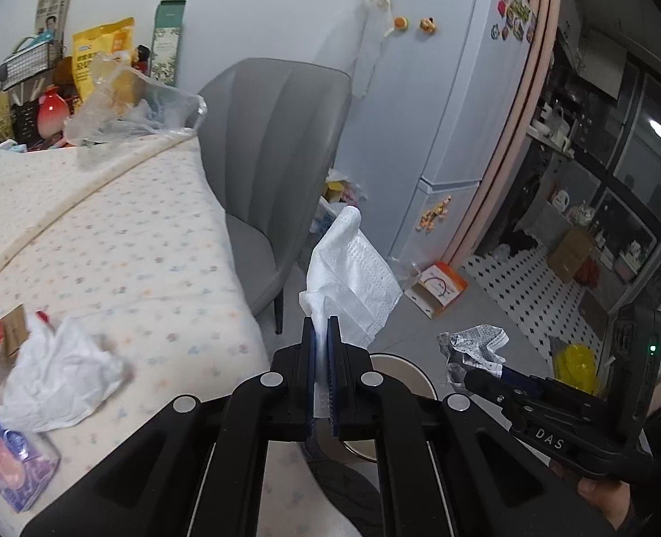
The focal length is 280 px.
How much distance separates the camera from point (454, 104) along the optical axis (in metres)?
0.703

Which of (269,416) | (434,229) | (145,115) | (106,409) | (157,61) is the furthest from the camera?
(434,229)

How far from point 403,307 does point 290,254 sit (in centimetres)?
78.6

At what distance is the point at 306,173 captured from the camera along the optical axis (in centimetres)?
55.7

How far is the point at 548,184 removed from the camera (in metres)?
1.796

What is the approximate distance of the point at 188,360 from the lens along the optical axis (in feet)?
0.575

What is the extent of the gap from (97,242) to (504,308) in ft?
5.778

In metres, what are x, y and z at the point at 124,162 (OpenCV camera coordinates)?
(-0.313, -0.158, 0.320)

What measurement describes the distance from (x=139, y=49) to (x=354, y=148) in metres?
0.935

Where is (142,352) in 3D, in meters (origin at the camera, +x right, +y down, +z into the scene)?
(-0.138, 0.064, 0.167)

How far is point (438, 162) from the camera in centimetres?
83.8

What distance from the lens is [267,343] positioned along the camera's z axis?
1.001 m

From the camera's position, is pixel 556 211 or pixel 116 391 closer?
pixel 116 391

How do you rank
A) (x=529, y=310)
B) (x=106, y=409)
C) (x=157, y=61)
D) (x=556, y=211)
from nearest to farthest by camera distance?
1. (x=106, y=409)
2. (x=157, y=61)
3. (x=529, y=310)
4. (x=556, y=211)

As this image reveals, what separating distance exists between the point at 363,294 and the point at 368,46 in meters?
1.119

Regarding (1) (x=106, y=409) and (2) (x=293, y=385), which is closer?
(2) (x=293, y=385)

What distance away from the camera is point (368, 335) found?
161 millimetres

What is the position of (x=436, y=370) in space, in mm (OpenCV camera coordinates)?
(439, 425, 1053)

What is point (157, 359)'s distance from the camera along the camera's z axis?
16.8cm

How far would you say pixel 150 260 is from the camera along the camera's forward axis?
0.228m

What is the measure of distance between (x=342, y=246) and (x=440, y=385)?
106.6 cm

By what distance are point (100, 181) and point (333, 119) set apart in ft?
1.441

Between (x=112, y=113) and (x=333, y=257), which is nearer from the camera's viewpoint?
(x=333, y=257)
